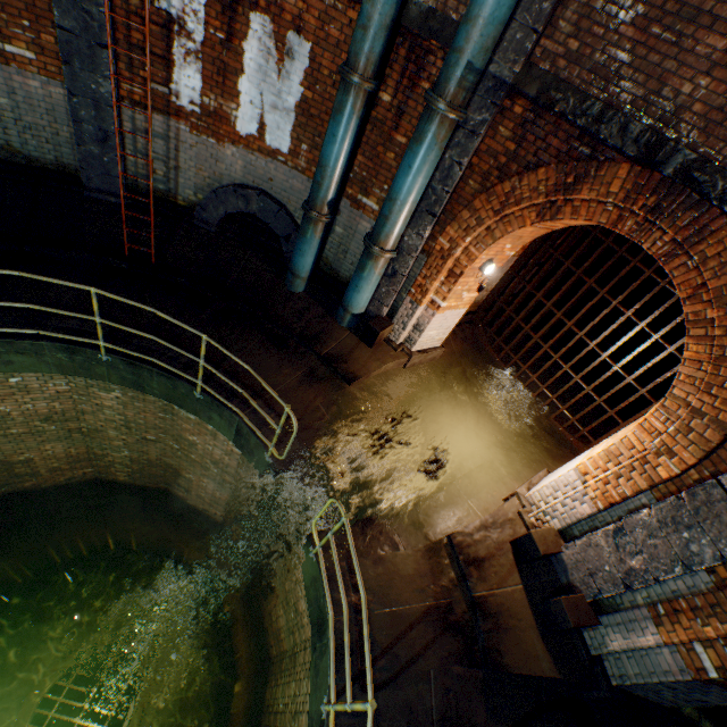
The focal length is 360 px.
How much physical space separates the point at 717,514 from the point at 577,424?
14.4ft

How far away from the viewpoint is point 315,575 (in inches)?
179

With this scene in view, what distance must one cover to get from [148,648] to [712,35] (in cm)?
1780

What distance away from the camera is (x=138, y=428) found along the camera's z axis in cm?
714

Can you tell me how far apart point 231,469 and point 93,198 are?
568cm

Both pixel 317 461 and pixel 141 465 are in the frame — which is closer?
pixel 317 461

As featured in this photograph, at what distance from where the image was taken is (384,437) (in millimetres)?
6402

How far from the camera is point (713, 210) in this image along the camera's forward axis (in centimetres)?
365

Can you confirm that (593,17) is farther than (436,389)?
No

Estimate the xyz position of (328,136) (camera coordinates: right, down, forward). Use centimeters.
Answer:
(-52, -342, 548)

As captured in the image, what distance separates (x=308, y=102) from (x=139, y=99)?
2776mm

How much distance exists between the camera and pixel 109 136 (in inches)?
239

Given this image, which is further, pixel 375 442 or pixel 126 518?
pixel 126 518

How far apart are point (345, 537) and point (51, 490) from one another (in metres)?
7.79

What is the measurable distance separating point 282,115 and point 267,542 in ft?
25.5

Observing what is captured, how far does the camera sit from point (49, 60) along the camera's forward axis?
17.7ft

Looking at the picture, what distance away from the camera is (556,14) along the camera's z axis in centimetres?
416

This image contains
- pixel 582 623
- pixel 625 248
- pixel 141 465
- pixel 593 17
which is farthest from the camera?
pixel 141 465

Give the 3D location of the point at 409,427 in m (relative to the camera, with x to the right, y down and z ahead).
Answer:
(0.86, 1.20, 6.78)

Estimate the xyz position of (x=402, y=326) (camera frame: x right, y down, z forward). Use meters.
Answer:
(0.76, -0.72, 7.07)

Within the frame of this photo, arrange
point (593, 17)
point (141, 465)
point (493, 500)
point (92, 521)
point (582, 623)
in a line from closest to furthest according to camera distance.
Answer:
point (593, 17)
point (582, 623)
point (493, 500)
point (141, 465)
point (92, 521)

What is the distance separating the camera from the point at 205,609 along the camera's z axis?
40.1 ft

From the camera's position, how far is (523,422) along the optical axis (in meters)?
8.14
